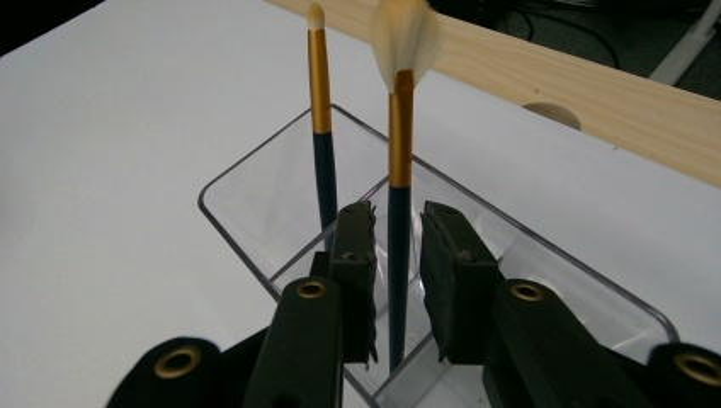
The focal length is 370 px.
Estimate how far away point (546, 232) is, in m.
0.208
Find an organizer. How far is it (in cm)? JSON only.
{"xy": [259, 199], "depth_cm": 14.3}
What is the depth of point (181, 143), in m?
0.301
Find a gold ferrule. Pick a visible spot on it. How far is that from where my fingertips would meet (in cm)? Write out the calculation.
Where the fingertips would meet: at (389, 225), depth: about 11.2 cm
Gold ferrule: at (402, 97), depth: about 8.6 cm
Ahead = object depth - fingertip depth = 8.6 - 11.2 = -2.6 cm
Right of the fingertips: about 0.1 cm
Down from the fingertips: about -3.1 cm
Distance = sqrt(ahead^2 + right^2 + down^2) = sqrt((-2.6)^2 + 0.1^2 + (-3.1)^2) = 4.0 cm
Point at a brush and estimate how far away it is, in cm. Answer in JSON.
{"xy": [398, 62], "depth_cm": 8.3}
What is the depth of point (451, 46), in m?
0.348
